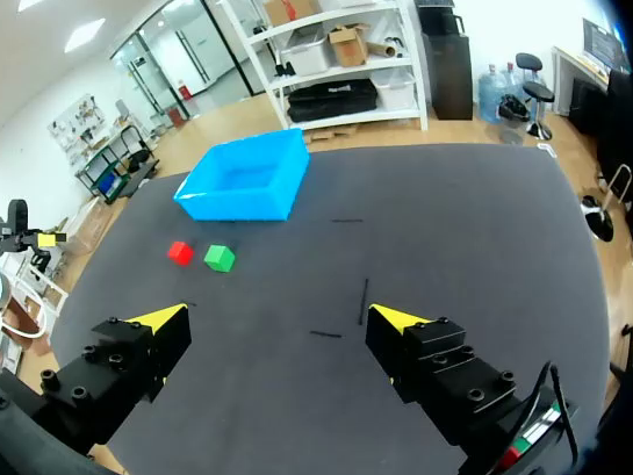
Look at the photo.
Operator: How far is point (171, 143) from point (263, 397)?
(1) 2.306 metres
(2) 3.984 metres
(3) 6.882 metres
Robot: 2
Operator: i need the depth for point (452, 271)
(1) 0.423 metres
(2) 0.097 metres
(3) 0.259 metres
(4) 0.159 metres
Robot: 3
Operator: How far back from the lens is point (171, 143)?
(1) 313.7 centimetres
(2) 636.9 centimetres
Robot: 1
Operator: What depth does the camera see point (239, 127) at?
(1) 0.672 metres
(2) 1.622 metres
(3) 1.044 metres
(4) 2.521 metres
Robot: 4
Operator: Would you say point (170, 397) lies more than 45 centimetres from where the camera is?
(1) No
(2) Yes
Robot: 1
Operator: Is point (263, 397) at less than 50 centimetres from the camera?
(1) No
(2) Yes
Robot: 2
